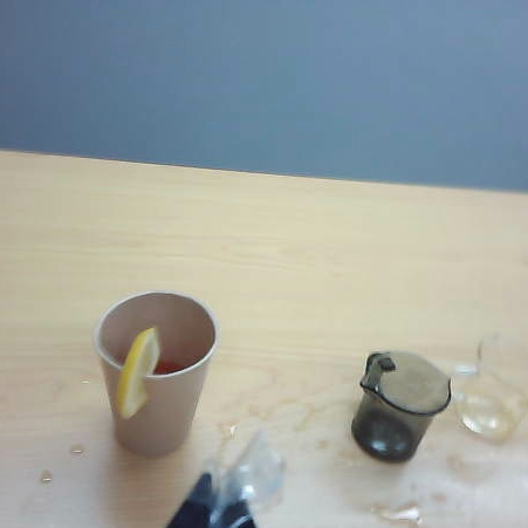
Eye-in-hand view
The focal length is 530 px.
Which way is the beige paper cup at (158, 386) from the fingertips, left or right, and how far? Answer in cm. Round it. Spell it out.
=> Six centimetres left
What is the depth gap between the gripper fingertips and the lemon slice at (136, 372), along the approach direction only? Answer in cm. Round it. Spell it out.
=> Sixteen centimetres
Which way should the end effector shift to line up with the lemon slice at (136, 372), left or right?
=> Left
Project the fingertip-to-beige paper cup at (158, 386) vector onto the approach axis: how long is it? Answer in cm. Round it. Spell it out.
=> Seventeen centimetres
